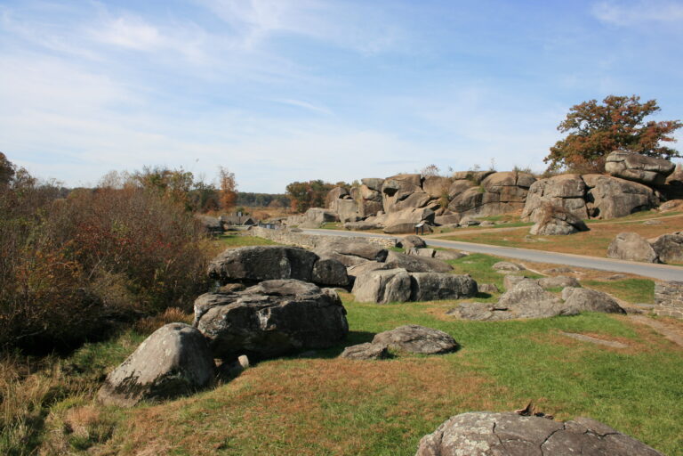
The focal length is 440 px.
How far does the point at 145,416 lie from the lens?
6.70 meters

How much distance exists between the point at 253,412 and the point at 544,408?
4.44 metres

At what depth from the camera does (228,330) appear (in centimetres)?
881

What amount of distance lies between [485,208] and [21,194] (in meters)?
42.1

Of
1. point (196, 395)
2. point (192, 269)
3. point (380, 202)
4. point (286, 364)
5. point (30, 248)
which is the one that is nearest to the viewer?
point (196, 395)

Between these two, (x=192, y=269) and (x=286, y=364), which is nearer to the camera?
(x=286, y=364)

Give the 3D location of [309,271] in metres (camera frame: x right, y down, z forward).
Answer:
(-1.24, 1.65, 16.62)

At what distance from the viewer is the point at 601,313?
503 inches

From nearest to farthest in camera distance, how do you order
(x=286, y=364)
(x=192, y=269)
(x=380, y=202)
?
(x=286, y=364)
(x=192, y=269)
(x=380, y=202)

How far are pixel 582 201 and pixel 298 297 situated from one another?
3668 cm

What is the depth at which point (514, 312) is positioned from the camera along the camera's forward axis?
43.1ft

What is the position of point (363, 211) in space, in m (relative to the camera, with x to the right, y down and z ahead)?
(2.77, -2.09, 55.41)

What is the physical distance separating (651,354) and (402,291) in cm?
768

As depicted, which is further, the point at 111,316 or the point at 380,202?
the point at 380,202

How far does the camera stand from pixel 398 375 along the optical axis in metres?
8.04

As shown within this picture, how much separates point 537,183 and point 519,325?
34535 mm

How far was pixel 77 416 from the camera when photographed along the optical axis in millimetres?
6703

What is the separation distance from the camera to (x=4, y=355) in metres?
8.58

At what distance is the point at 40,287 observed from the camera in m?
9.30

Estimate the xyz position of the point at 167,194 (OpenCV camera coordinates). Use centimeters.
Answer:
(-1123, -215, 2814)

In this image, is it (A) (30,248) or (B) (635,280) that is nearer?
(A) (30,248)

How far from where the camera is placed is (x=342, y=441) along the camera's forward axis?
575cm

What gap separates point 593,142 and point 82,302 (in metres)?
49.4
